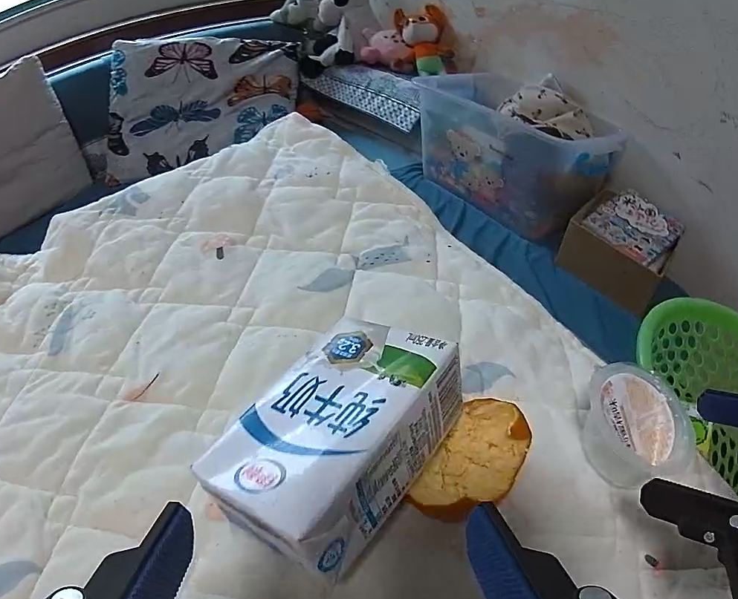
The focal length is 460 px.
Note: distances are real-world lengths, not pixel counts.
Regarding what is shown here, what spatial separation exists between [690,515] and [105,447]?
0.904ft

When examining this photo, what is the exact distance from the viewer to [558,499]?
7.72 inches

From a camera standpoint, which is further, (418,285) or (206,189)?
(206,189)

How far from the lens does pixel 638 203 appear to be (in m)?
0.899

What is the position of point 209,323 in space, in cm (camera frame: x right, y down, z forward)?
(-9.9, 1.3, 27.3)

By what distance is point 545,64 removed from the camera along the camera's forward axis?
989 mm

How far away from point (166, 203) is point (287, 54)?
1.203 meters

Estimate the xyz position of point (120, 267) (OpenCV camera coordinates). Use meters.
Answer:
(-0.185, -0.031, 0.311)

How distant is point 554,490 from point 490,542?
0.127 meters

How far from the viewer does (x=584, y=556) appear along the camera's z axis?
17.3 cm

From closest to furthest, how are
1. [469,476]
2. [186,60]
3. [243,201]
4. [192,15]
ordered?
[469,476] < [243,201] < [186,60] < [192,15]

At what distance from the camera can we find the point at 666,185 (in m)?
0.854

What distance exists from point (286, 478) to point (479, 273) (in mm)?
223

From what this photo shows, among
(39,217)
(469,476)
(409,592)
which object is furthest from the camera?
(39,217)

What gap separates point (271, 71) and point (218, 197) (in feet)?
3.718

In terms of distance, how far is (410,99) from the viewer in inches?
44.68

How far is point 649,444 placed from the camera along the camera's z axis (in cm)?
19.8

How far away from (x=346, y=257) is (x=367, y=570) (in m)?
0.217

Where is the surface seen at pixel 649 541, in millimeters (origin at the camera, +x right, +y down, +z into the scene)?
(148, 113, 178)

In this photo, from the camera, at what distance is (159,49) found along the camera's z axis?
1116 mm

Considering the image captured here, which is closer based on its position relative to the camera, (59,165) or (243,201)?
(243,201)

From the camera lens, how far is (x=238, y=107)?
1.231 m

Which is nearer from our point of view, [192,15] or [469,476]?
[469,476]
